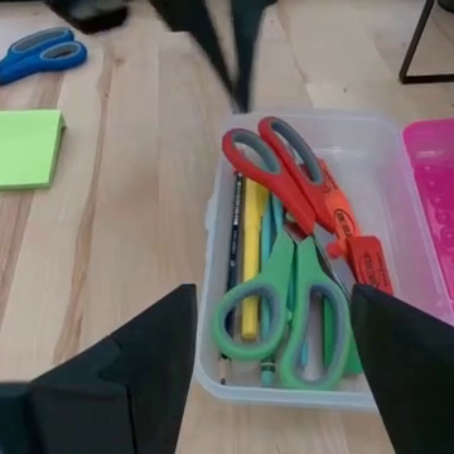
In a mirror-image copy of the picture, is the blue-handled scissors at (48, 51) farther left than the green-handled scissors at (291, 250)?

no

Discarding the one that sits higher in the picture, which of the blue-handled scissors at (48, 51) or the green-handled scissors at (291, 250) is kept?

the green-handled scissors

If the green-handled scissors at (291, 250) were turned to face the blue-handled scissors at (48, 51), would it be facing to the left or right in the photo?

left

